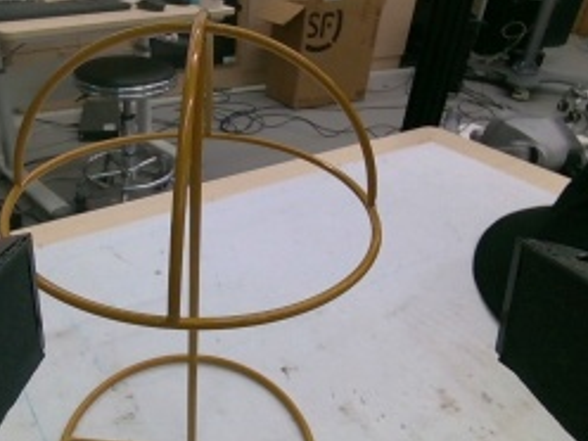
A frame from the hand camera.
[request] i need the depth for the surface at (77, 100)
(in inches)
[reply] 92.5in
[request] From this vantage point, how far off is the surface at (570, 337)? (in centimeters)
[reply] 9.0cm
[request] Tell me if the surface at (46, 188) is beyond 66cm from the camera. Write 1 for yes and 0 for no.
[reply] 1
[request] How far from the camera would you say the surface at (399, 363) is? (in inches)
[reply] 15.8in
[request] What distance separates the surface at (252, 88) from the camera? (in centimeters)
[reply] 310.8cm
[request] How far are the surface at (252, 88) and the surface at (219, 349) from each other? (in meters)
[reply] 2.873m
